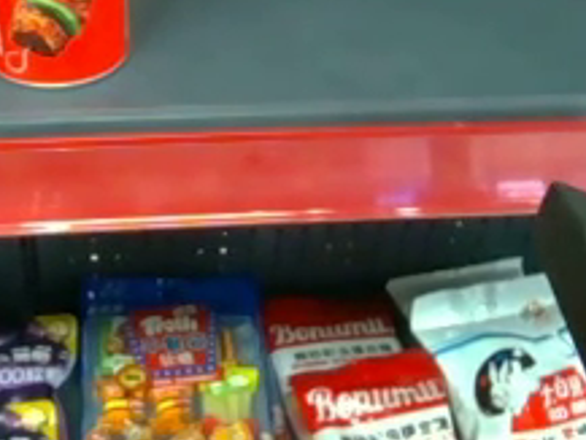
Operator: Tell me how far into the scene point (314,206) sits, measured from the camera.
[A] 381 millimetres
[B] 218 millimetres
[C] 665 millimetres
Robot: A
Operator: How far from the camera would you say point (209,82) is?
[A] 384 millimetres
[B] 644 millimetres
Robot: A
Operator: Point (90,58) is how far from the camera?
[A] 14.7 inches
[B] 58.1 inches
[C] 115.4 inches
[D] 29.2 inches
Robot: A
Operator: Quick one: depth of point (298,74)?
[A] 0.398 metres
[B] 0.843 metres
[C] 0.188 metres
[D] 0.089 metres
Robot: A
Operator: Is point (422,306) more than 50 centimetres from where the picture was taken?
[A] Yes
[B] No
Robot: A
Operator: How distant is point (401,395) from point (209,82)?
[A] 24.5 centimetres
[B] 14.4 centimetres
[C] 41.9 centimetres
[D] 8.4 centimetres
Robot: C
